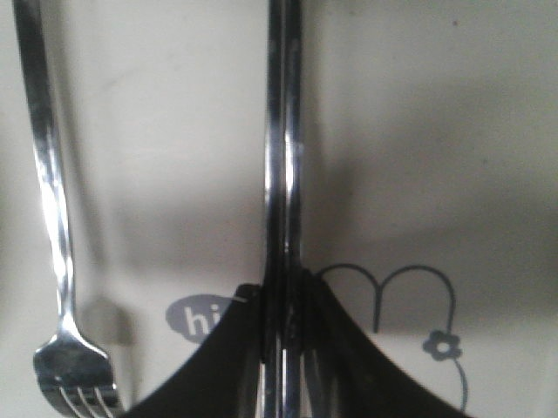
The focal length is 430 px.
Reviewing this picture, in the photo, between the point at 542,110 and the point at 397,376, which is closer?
the point at 397,376

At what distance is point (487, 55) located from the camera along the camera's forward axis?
0.365 feet

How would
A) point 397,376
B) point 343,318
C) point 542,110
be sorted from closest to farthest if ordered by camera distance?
point 397,376 → point 343,318 → point 542,110

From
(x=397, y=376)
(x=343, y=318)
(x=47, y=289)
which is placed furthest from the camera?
(x=47, y=289)

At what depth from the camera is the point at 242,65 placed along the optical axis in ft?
0.374

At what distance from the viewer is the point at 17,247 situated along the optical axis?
131mm

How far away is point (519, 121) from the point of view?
11.6cm

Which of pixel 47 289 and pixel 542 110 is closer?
pixel 542 110

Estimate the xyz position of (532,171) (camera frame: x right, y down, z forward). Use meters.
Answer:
(0.070, -0.008, 0.119)

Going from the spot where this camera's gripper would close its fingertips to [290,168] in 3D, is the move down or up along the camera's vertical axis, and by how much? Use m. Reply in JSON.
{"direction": "up", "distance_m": 0.041}

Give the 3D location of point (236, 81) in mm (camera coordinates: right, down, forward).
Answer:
(-11, -32, 115)

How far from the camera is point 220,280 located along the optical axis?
0.436ft

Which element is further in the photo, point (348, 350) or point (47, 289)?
point (47, 289)

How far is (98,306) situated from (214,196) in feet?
0.175

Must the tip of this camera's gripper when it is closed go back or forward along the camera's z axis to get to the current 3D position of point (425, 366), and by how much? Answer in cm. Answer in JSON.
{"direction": "forward", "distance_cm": 2.1}

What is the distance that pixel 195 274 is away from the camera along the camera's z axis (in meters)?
0.133

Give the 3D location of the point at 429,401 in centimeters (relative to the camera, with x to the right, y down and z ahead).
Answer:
(2.3, 3.0, 6.4)

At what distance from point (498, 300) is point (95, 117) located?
129mm

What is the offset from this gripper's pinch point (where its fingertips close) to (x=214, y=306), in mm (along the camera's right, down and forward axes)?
(-23, 2, 19)

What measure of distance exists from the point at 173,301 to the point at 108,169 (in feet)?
0.149

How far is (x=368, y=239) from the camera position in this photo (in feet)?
0.417

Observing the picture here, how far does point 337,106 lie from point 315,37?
1.9cm

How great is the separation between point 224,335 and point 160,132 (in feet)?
0.200

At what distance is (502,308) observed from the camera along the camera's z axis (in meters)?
0.131

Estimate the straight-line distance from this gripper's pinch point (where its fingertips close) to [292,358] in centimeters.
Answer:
2.1

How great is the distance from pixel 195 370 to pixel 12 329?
0.320ft

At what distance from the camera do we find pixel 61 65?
0.381 ft
